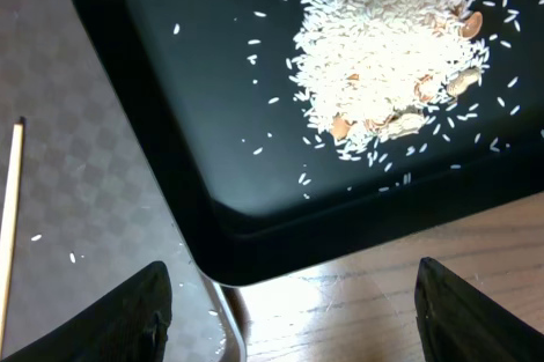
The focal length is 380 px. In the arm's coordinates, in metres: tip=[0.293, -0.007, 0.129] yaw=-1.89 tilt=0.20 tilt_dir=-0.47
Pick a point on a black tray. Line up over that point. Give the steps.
Black tray: at (208, 181)
Where the gripper would land: (279, 161)
Offset right in the image ≈ -0.043 m
Offset up in the image ≈ -0.013 m
Image right, in the arm's axes = (cos(yaw), sin(yaw)) = (cos(-1.89), sin(-1.89)) = (-0.314, -0.949)
Image up, in the arm's axes = (-sin(yaw), cos(yaw)) = (0.949, -0.314)
Move = offset right × image right + offset up × image up = -0.043 × (-0.314, -0.949) + (-0.013) × (0.949, -0.314) = (0.001, 0.045) m
New position = tip + move = (0.293, -0.007) + (0.001, 0.045) = (0.294, 0.038) m
Distance to move = √(0.001² + 0.045²) = 0.045 m
Lined up before the move (within 0.02 m)? 0.045 ≥ 0.02, so no
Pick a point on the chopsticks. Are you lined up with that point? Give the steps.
Chopsticks: at (5, 237)
Where the gripper would land: (279, 161)
Offset right in the image ≈ -0.177 m
Offset up in the image ≈ -0.052 m
Image right, in the arm's axes = (cos(yaw), sin(yaw)) = (cos(-1.89), sin(-1.89)) = (-0.314, -0.949)
Image up, in the arm's axes = (-sin(yaw), cos(yaw)) = (0.949, -0.314)
Move = offset right × image right + offset up × image up = -0.177 × (-0.314, -0.949) + (-0.052) × (0.949, -0.314) = (0.006, 0.184) m
New position = tip + move = (0.293, -0.007) + (0.006, 0.184) = (0.299, 0.177) m
Distance to move = √(0.006² + 0.184²) = 0.184 m
Lined up (within 0.02 m)? 0.184 ≥ 0.02, so no
